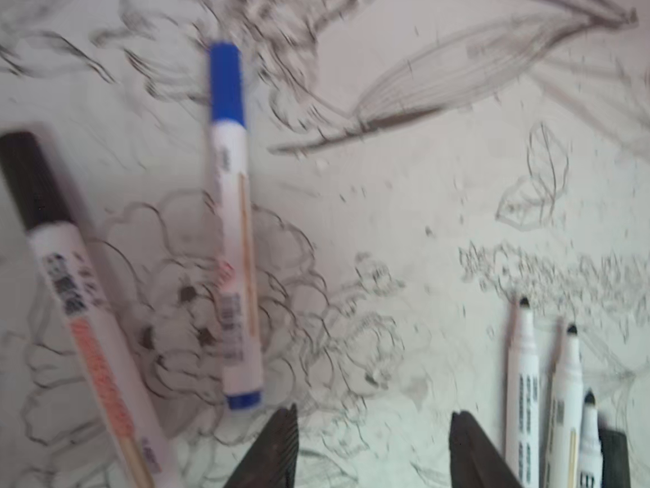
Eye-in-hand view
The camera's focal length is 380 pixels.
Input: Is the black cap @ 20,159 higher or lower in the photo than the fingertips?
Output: Higher.
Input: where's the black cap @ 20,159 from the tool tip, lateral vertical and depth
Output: Left 12 cm, then up 5 cm, then forward 7 cm.
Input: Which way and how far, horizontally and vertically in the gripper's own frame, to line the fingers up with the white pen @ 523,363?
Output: Right 7 cm, then down 5 cm.
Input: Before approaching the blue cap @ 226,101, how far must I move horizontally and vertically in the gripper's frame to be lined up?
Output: Left 6 cm, then up 6 cm.
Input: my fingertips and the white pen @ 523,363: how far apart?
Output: Approx. 11 cm.
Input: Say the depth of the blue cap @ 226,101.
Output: Approx. 16 cm.
